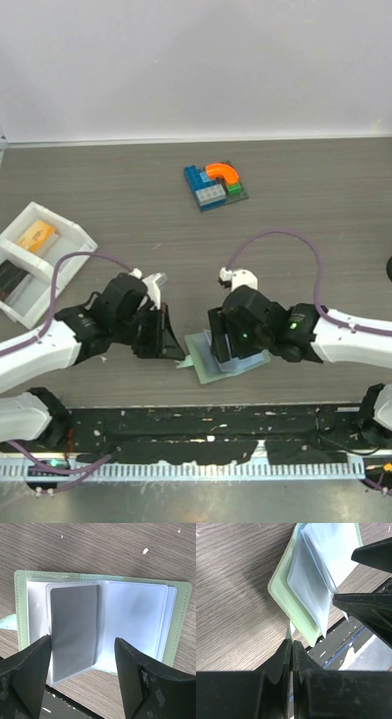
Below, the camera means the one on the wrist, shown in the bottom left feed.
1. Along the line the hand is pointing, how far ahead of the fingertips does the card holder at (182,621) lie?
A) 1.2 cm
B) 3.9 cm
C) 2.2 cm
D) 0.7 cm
C)
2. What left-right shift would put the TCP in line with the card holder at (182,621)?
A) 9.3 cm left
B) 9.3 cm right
B)
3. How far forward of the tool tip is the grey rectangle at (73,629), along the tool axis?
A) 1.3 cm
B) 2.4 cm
A)
